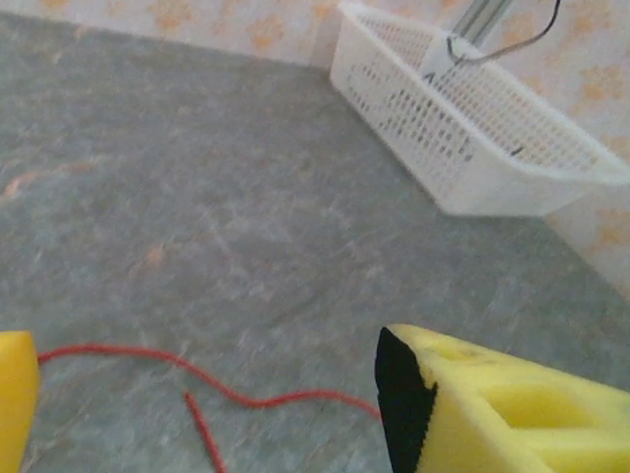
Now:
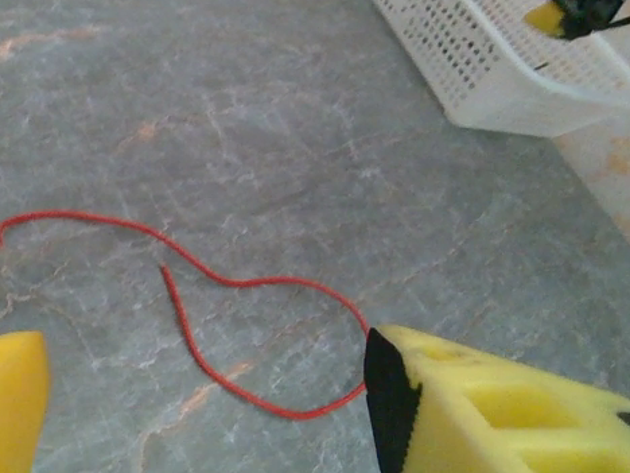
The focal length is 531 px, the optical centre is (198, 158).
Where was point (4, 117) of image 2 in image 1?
[17, 255]
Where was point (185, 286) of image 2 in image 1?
[210, 412]
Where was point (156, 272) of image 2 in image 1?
[180, 400]
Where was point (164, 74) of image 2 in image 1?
[166, 196]
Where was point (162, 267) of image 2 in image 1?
[185, 394]
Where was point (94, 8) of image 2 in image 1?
[94, 140]
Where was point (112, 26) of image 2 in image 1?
[112, 155]
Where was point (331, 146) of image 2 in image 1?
[333, 249]
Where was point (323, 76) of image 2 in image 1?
[315, 180]
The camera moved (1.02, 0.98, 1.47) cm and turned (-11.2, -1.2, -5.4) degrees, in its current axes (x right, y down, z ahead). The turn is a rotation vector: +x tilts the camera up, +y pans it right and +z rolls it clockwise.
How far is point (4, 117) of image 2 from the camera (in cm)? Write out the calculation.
Same point in image 1: (17, 255)
Lens distortion: small
Without the rotation = (17, 255) rotated by (11.2, 1.2, 5.4) degrees = (28, 133)
Disparity in x = 28 - 4 = 24 px
Pixels from centre = 28 - 198 = -170 px
Depth = (focal length * move right - pixels from centre * move ahead) / disparity = (531 * 1.02 - (-170) * 1.47) / 24 = (541.62 - (-249.9)) / 24 = 791.52 / 24 = 33.0 cm
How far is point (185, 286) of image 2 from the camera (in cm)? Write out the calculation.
Same point in image 1: (210, 412)
Lens distortion: small
Without the rotation = (210, 412) rotated by (11.2, 1.2, 5.4) degrees = (202, 295)
Disparity in x = 202 - 185 = 17 px
Pixels from centre = 202 - 198 = 4 px
Depth = (focal length * move right - pixels from centre * move ahead) / disparity = (531 * 1.02 - 4 * 1.47) / 17 = (541.62 - 5.88) / 17 = 535.74 / 17 = 31.5 cm
